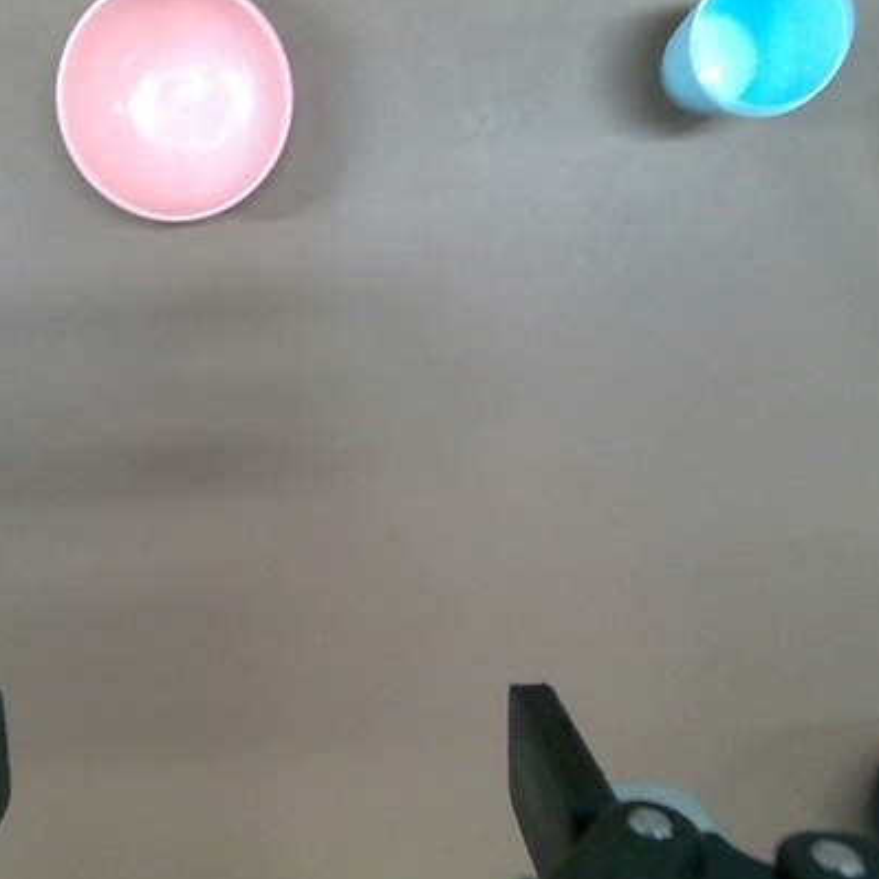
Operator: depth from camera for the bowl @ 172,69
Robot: Roughly 0.511 meters
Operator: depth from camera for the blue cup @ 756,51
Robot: Roughly 0.490 meters
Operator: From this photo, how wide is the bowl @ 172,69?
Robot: Roughly 0.134 meters
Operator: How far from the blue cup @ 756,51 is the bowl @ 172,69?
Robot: Roughly 0.342 meters
